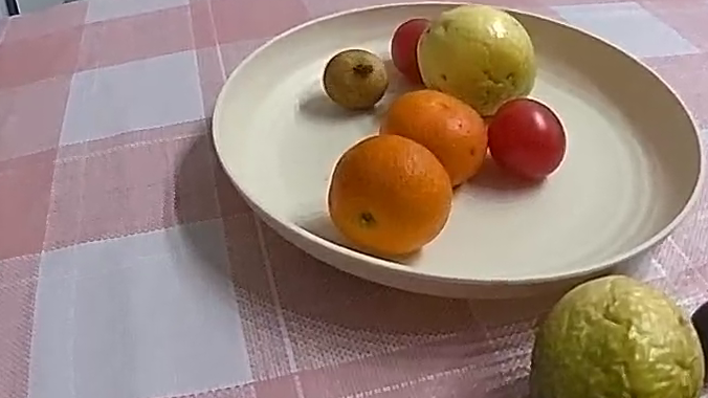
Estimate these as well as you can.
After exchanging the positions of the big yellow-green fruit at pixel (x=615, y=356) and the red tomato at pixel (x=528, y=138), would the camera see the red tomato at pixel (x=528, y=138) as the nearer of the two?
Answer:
yes
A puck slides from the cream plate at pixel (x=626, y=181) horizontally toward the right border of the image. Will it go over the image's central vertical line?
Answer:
no
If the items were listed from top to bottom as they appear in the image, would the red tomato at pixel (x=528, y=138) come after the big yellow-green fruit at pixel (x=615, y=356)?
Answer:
no
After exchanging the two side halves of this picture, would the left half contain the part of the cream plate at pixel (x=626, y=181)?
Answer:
yes
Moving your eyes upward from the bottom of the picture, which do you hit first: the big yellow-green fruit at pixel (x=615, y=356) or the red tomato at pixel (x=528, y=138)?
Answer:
the big yellow-green fruit
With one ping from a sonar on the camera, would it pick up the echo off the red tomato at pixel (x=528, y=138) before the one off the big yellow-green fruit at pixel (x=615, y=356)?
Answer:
no
